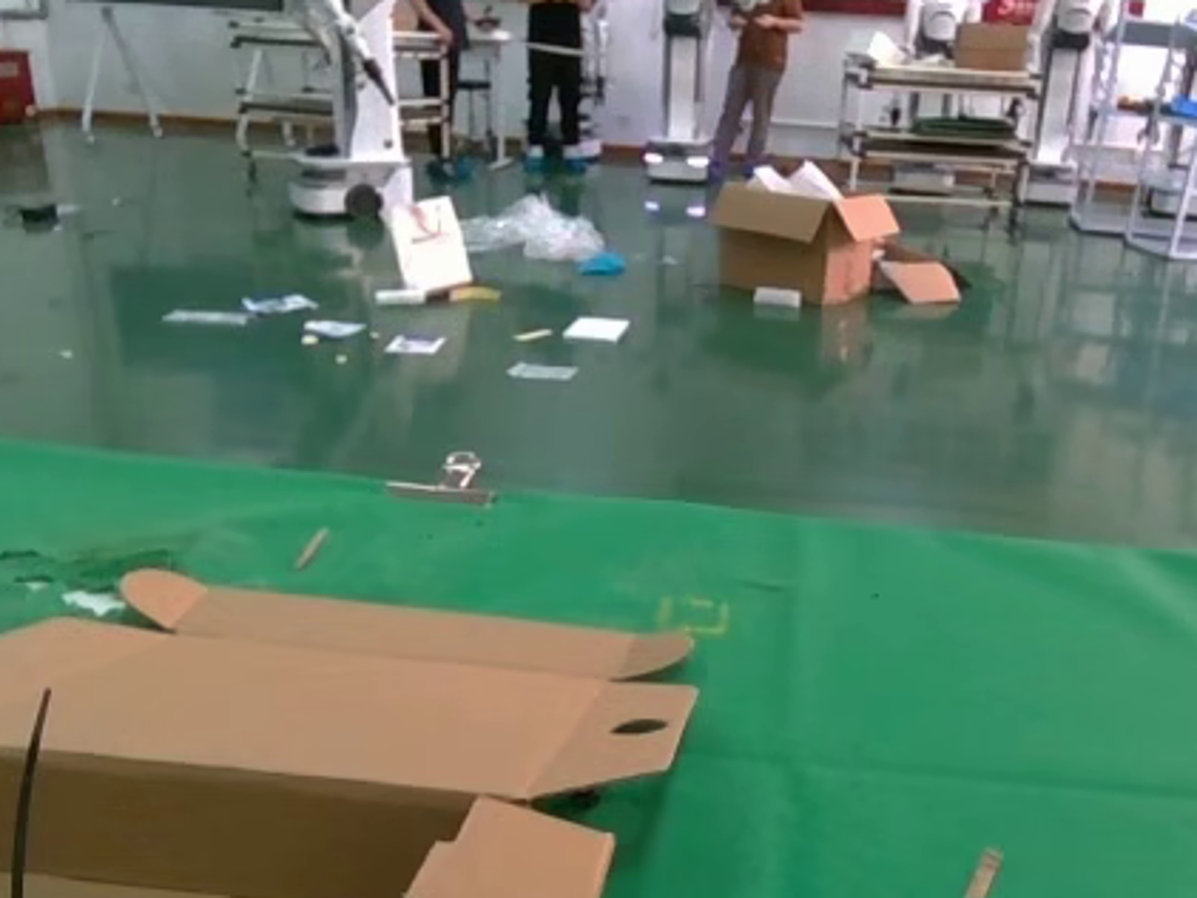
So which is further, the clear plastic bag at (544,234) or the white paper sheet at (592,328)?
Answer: The clear plastic bag
